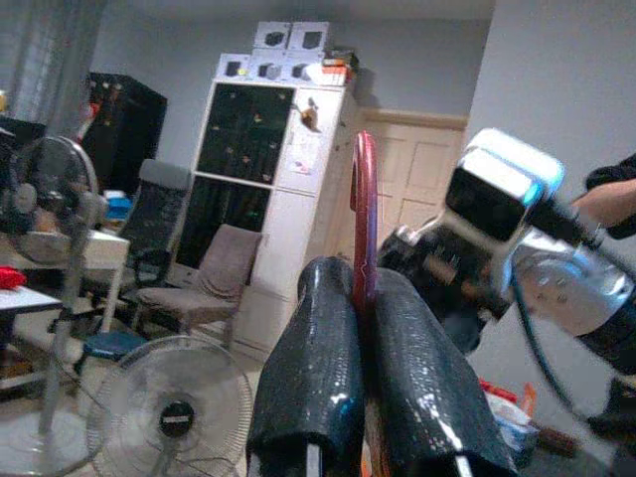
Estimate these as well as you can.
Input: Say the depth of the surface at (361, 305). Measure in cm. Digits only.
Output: 7.7
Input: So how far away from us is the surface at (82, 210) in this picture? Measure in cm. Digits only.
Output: 118.0
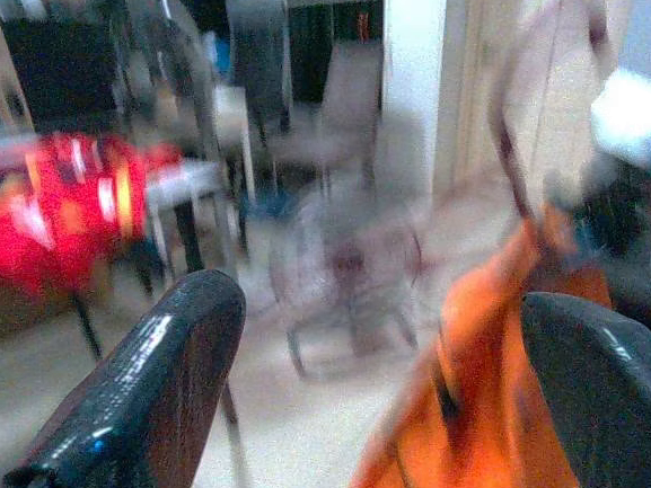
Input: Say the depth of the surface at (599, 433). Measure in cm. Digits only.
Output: 7.3
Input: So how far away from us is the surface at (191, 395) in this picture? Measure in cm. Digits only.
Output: 7.3
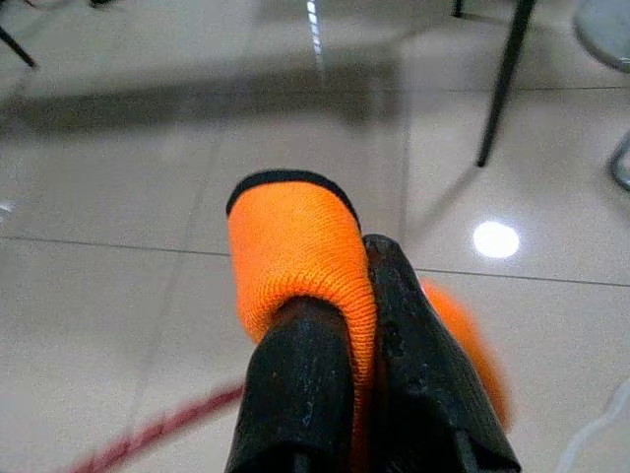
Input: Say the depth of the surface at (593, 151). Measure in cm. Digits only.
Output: 89.3
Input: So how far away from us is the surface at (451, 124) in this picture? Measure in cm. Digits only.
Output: 97.7
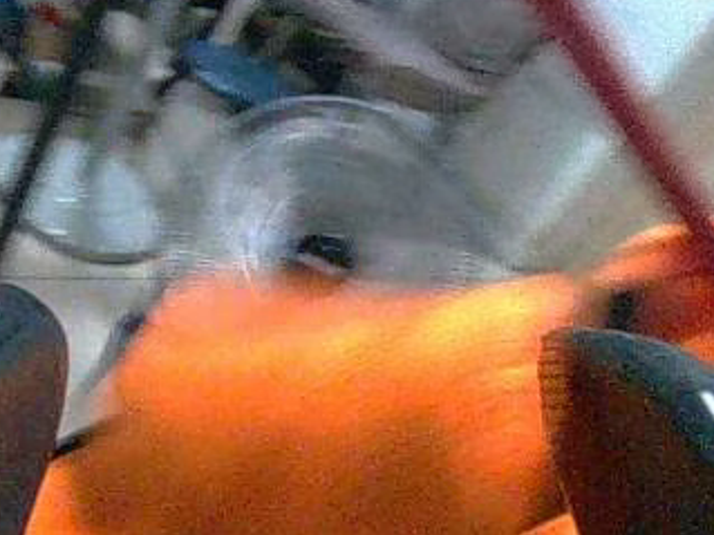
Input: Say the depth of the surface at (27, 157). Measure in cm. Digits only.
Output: 89.2
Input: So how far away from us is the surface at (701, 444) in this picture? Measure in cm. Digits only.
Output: 7.8
